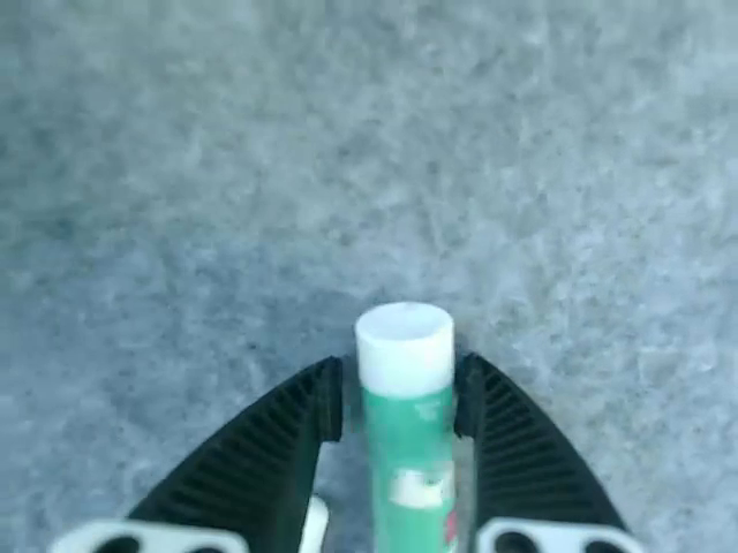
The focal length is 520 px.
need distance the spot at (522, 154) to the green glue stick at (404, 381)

5.1 cm

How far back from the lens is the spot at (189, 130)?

10.5 cm

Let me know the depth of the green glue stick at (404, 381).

10.1 cm

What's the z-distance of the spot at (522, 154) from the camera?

10.3 cm

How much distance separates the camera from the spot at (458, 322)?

11.7 cm

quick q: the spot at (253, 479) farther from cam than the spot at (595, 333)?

no

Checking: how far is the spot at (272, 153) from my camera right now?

10.5 cm

